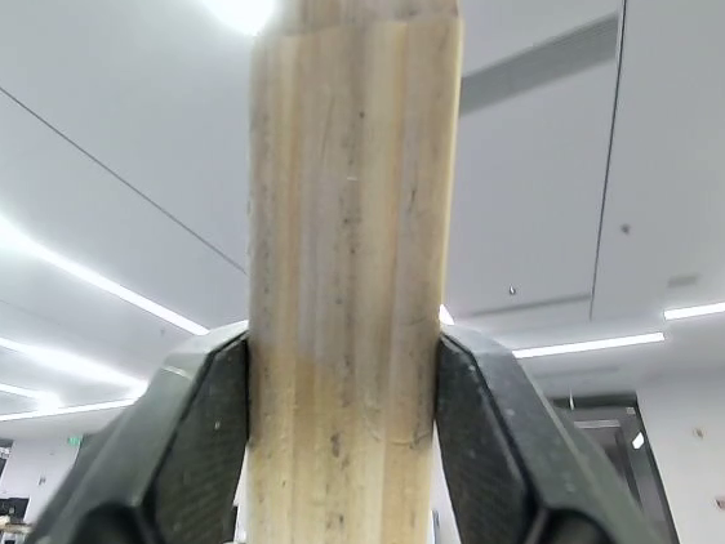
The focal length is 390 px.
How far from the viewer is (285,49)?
0.284 feet

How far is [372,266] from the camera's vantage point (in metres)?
0.082

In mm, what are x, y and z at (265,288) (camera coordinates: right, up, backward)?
(-21, -4, -85)

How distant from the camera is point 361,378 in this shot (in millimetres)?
82

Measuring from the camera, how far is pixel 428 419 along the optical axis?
0.273ft

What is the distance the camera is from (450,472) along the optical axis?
0.254ft

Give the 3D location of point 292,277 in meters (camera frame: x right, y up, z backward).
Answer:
(-0.015, -0.001, -0.084)

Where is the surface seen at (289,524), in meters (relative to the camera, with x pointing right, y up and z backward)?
(-0.017, -0.058, -0.084)

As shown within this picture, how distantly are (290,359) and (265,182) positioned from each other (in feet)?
0.127

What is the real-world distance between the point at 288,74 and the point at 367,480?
8.9 centimetres

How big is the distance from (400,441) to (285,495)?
2.9 cm

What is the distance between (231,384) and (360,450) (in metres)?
0.031

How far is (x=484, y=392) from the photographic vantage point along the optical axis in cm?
6.4

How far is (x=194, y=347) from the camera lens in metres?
0.076

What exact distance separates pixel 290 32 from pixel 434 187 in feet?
0.146

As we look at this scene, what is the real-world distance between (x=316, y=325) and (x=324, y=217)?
0.023 metres

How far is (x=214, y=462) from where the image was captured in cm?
6.9

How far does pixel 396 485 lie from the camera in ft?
0.271
